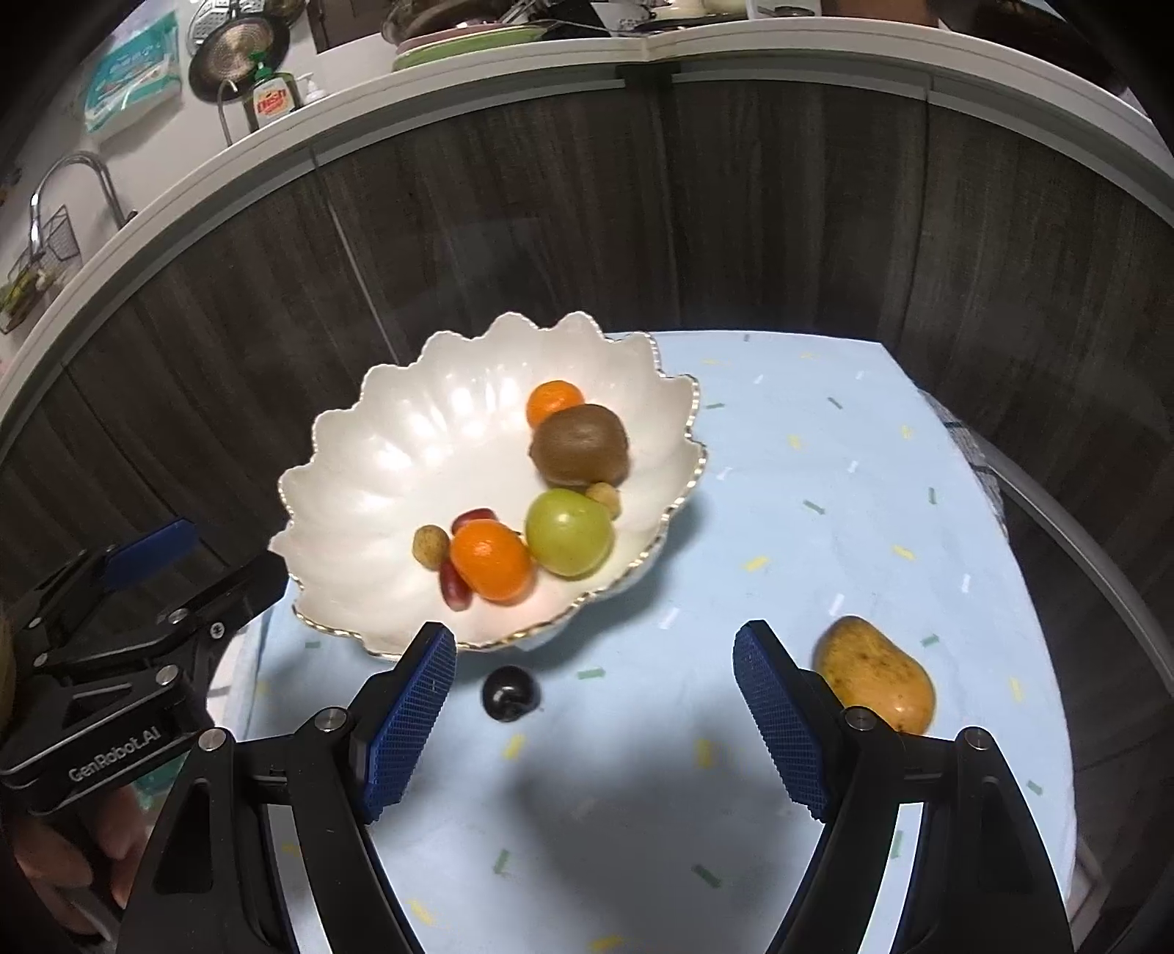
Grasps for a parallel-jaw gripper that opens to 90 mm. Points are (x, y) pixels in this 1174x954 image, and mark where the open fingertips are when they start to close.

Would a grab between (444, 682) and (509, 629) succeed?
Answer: No

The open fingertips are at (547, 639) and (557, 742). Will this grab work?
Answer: No

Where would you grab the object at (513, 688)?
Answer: [[495, 663], [533, 732]]

